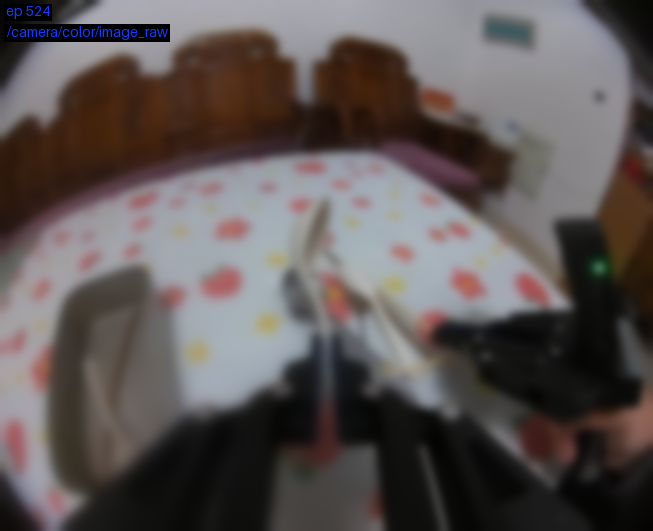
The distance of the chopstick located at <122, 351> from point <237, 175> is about 43 centimetres.
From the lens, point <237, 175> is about 49 centimetres away.
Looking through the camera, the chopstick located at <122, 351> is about 18 centimetres away.
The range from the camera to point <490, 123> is 123 centimetres.
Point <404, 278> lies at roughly 29 centimetres from the camera.
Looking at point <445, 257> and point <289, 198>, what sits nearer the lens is point <445, 257>.
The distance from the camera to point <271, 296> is 26 centimetres.
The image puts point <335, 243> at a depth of 33 centimetres.
